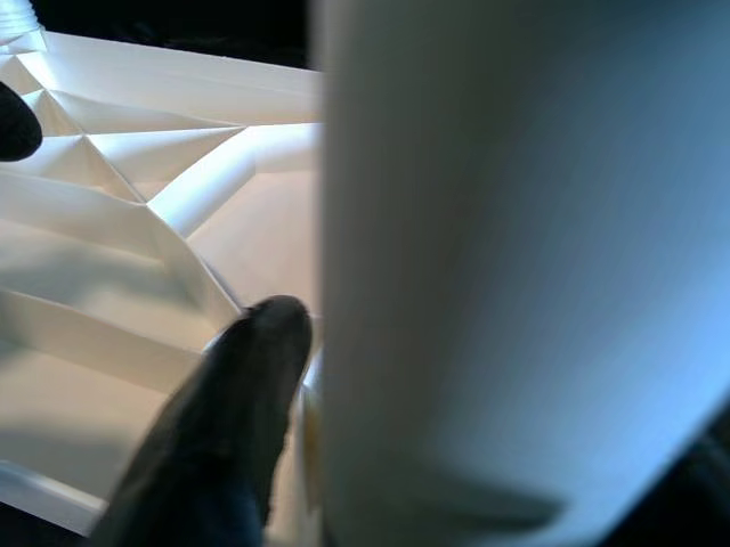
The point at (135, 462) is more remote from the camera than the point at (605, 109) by 30 millimeters.
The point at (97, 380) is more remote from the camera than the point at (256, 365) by 92 millimeters.
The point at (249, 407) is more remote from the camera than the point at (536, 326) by 21 millimeters.
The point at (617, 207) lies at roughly 41 millimeters from the camera.
